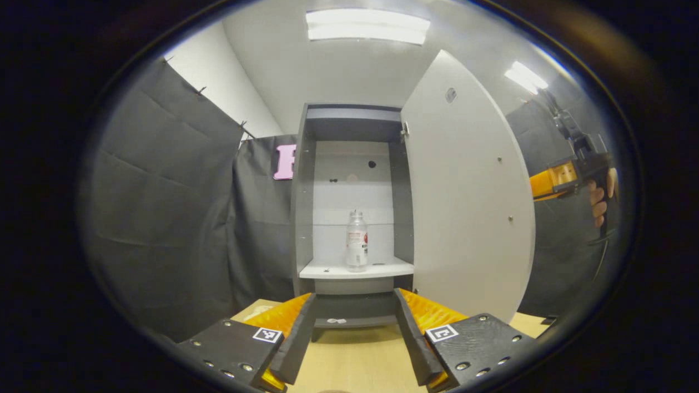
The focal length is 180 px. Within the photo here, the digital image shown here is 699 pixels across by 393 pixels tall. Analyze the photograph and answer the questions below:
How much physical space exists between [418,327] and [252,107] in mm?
2919

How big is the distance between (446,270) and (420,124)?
1.497 ft

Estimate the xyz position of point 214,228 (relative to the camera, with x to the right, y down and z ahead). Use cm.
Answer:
(-85.6, 22.9, 86.9)

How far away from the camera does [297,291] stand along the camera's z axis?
0.428m

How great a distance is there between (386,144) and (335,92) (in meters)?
2.100

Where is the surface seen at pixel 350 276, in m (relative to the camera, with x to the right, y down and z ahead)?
(0.001, 0.266, 0.474)

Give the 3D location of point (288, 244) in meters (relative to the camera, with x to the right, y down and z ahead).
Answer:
(-0.379, 0.336, 1.016)

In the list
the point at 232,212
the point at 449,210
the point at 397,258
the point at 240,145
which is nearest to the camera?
the point at 449,210

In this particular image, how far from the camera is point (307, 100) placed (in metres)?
2.445

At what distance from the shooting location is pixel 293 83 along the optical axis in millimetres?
2020

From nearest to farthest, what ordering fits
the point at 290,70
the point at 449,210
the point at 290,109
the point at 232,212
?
the point at 449,210 < the point at 232,212 < the point at 290,70 < the point at 290,109

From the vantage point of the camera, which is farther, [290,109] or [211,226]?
[290,109]

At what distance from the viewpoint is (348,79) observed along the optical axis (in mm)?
2000

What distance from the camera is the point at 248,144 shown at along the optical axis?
1326 millimetres

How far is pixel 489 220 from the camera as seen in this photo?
224 mm

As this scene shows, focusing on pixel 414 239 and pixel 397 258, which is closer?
pixel 414 239

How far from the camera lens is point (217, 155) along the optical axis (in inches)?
38.75

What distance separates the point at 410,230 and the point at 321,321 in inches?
19.06

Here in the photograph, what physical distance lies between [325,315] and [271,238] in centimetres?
69.3

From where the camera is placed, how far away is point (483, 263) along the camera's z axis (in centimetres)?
22.0

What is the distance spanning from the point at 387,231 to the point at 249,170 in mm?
1126

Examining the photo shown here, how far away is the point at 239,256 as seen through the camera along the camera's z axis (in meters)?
0.940

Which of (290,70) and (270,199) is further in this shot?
(290,70)
